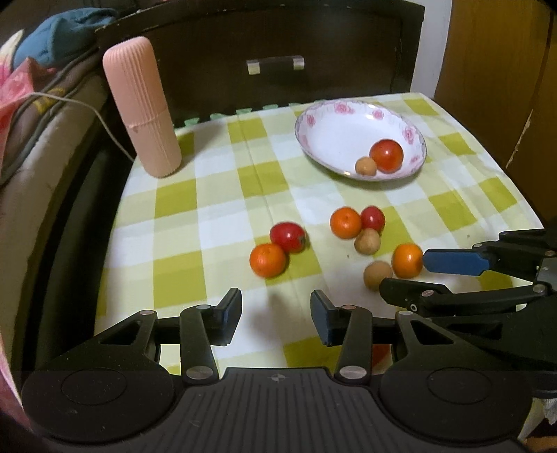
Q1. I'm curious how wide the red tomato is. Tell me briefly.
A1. About 35 mm across.

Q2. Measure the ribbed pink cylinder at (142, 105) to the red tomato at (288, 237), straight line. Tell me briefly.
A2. Looks like 211 mm.

